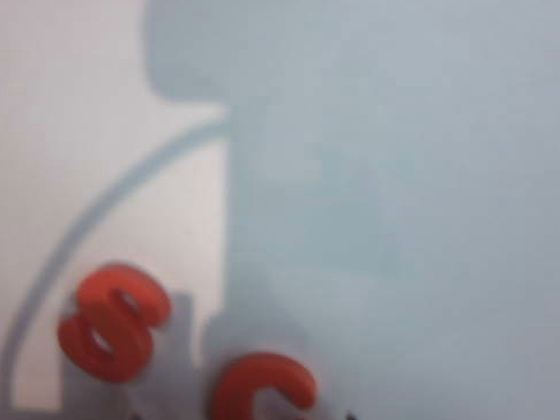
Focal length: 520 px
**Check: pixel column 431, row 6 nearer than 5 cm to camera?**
No.

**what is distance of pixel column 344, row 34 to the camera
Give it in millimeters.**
Around 101 mm.

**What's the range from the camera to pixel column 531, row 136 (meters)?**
Around 0.099 m.

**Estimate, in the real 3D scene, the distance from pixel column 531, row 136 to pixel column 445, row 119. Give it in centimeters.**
Around 1.6 cm.

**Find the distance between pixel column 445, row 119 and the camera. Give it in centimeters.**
Around 10.0 cm.

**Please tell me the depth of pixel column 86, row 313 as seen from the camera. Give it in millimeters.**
Around 108 mm.

